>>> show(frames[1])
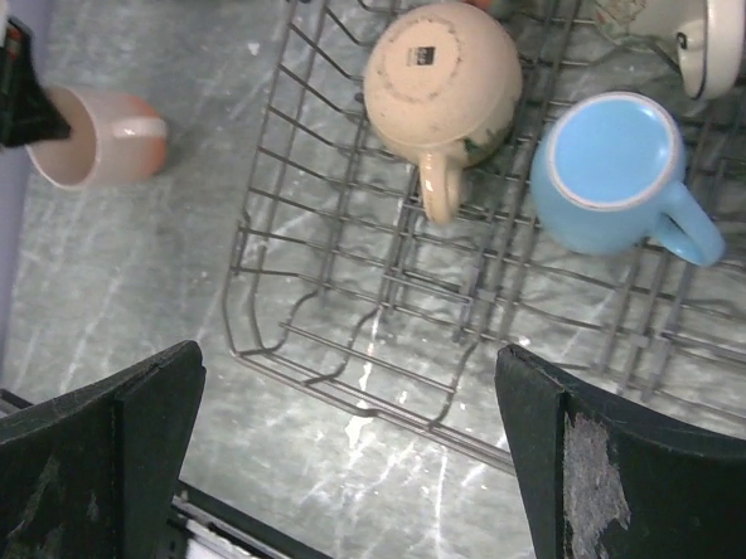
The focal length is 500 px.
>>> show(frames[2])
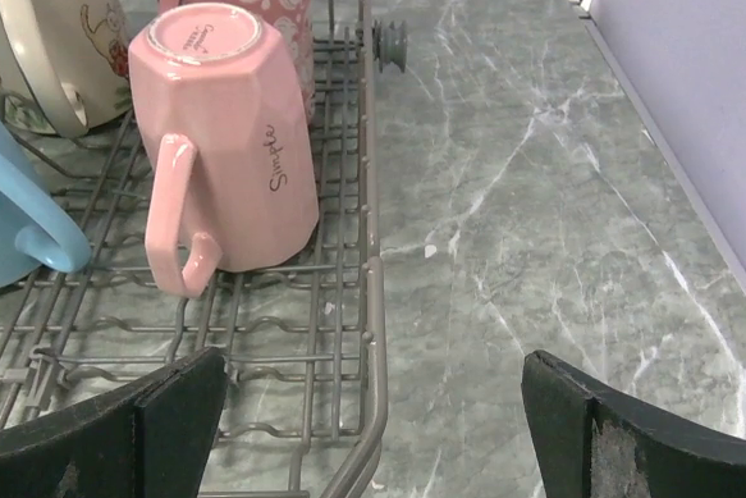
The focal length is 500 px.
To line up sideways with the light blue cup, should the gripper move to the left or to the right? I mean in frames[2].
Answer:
left
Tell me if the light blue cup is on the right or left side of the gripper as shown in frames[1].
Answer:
right
